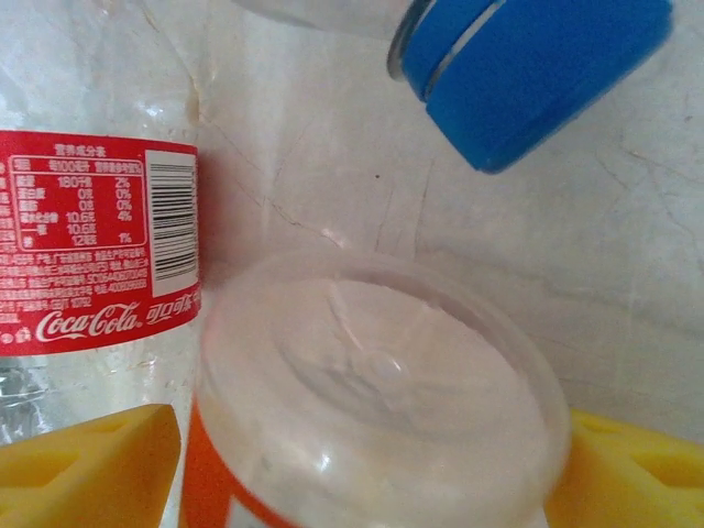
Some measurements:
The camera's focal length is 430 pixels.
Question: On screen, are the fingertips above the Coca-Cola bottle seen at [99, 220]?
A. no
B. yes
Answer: A. no

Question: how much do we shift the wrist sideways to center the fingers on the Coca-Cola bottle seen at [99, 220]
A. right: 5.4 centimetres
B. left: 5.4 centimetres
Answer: B. left: 5.4 centimetres

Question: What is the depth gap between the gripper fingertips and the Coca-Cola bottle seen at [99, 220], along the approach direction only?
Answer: 1.7 centimetres

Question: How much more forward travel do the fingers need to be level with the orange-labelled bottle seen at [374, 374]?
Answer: 1.1 centimetres

